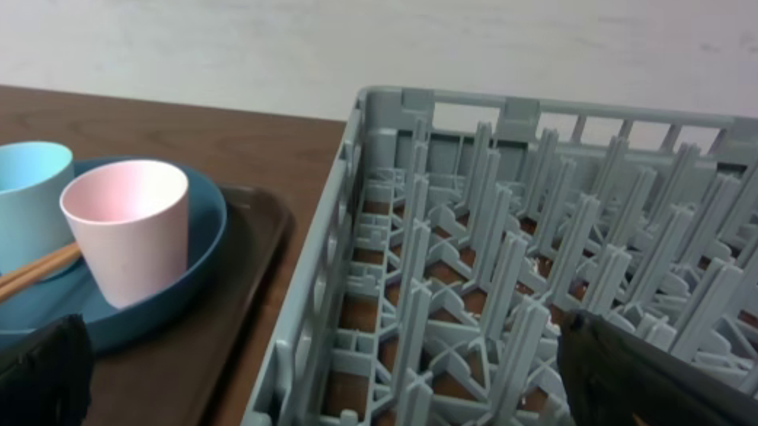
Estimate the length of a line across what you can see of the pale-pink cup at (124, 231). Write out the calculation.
True size ≈ 6.7 cm
Edge pixels: (83, 250), (187, 202)
Size in the image = √((187 − 83)² + (250 − 202)²) = 115 px
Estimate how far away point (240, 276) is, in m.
0.36
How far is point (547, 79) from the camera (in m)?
0.55
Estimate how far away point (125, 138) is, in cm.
56.9
